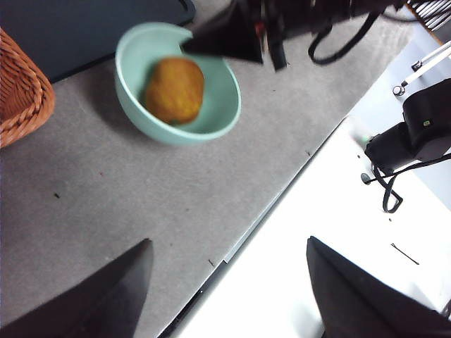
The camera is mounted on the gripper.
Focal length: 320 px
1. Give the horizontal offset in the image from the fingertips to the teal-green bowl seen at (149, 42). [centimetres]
About 8.4 centimetres to the left.
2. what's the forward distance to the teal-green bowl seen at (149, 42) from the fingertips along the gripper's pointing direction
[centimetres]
Looks like 24.7 centimetres.
